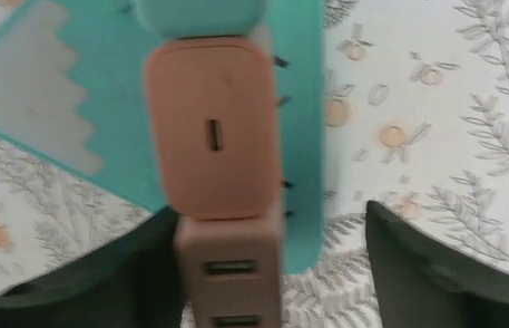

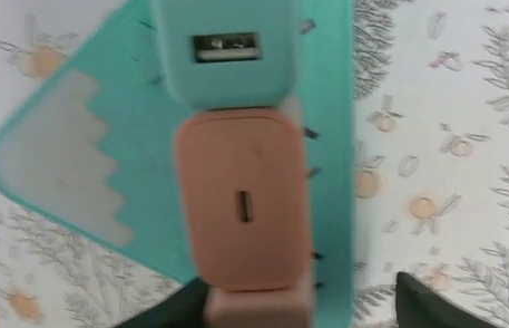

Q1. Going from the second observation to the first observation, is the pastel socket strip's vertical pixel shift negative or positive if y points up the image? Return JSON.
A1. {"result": "positive"}

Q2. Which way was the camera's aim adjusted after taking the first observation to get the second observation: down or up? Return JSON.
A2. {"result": "up"}

